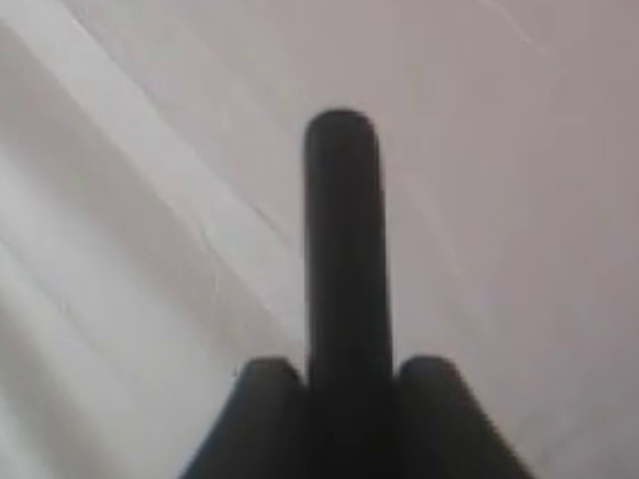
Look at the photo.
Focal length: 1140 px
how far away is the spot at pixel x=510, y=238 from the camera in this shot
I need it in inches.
23 in
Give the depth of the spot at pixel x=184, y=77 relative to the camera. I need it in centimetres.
68 cm
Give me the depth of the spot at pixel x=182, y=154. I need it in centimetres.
72 cm
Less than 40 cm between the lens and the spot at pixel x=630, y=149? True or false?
false
